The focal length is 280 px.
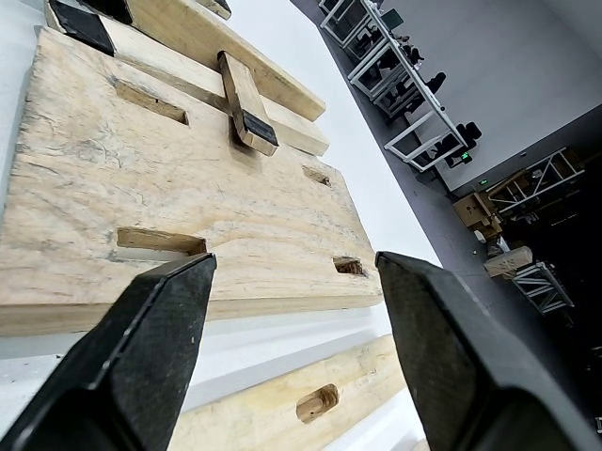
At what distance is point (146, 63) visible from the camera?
0.170 metres

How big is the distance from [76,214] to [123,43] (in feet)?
0.422

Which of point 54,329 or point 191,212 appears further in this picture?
point 191,212

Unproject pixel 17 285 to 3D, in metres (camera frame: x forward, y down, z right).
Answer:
(0.079, 0.012, -0.079)

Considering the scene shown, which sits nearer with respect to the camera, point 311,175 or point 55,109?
point 55,109

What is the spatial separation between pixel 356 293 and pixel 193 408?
12.0 cm

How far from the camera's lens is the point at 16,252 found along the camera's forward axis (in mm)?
83

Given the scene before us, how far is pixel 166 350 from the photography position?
0.068 m

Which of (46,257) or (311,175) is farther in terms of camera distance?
(311,175)

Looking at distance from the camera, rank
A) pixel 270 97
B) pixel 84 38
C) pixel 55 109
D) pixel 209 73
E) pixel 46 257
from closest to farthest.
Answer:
pixel 46 257
pixel 55 109
pixel 84 38
pixel 209 73
pixel 270 97

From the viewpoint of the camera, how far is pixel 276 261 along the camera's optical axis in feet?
0.513

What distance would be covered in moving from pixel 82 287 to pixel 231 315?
0.216 feet

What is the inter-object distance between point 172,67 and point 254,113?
0.189 ft

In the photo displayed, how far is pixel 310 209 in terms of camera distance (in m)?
0.209

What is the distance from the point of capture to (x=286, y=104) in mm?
286

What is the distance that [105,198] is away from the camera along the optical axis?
0.358 ft

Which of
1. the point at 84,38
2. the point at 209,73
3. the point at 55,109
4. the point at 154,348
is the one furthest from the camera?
the point at 209,73

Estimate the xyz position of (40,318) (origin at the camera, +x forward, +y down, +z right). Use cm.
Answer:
(8.6, 2.3, -7.8)

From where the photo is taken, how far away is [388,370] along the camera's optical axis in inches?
7.52

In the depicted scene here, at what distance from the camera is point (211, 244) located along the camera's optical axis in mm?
132

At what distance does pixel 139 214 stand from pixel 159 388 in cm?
7.4

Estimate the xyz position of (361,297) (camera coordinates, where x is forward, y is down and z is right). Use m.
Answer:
(0.206, 0.039, 0.046)

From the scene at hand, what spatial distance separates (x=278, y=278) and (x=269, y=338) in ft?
0.116
